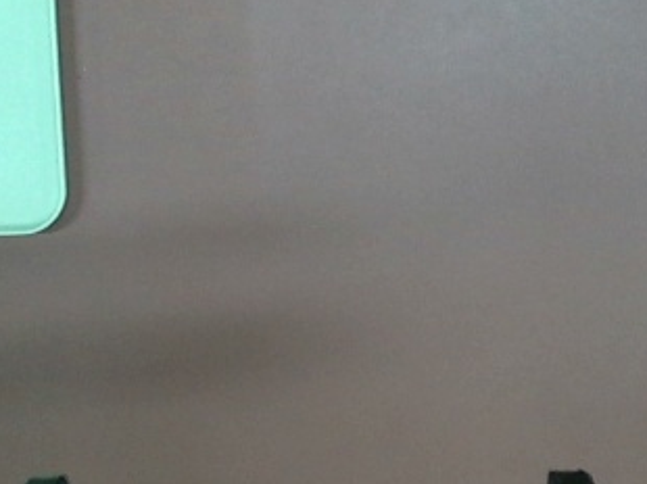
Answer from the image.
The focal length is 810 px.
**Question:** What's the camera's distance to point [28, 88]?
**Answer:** The camera is 0.623 meters from point [28, 88].

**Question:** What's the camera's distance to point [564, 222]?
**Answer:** The camera is 0.626 meters from point [564, 222].

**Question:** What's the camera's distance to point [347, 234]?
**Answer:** The camera is 0.636 meters from point [347, 234].

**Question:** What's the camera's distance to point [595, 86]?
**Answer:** The camera is 0.607 meters from point [595, 86].

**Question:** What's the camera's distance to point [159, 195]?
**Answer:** The camera is 0.637 meters from point [159, 195].

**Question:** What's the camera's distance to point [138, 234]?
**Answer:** The camera is 0.643 meters from point [138, 234].

